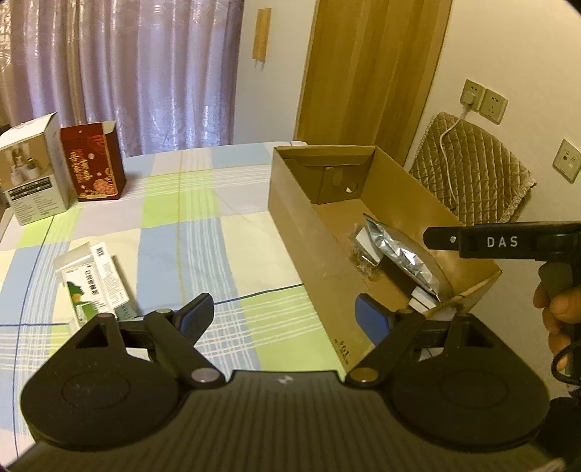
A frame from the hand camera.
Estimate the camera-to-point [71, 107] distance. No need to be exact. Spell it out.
thirty-seven inches
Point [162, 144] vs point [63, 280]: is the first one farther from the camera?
yes
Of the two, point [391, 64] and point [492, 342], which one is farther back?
point [391, 64]
